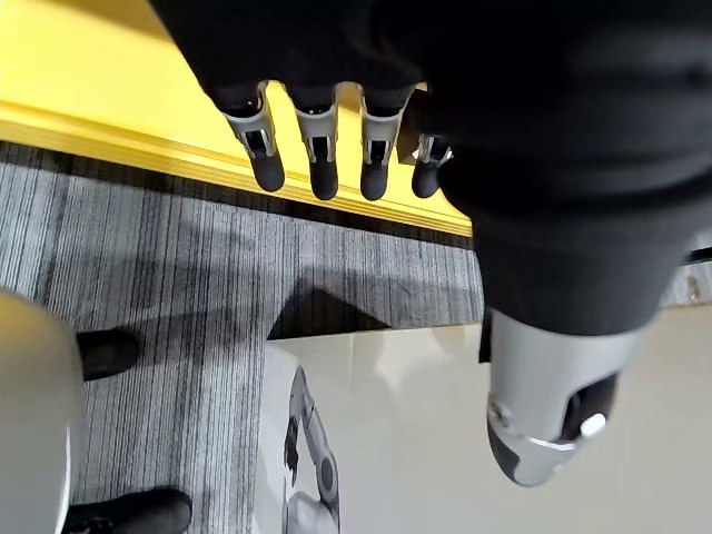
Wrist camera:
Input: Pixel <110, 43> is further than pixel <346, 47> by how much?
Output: 28.1 cm
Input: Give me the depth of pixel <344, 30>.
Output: 6.1 cm
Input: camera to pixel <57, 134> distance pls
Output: 34.0 cm
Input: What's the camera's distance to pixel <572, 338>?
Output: 6.5 cm
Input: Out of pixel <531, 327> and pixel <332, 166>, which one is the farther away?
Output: pixel <332, 166>
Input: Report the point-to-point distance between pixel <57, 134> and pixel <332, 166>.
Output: 36.1 cm
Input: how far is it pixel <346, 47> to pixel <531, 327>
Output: 6.7 cm
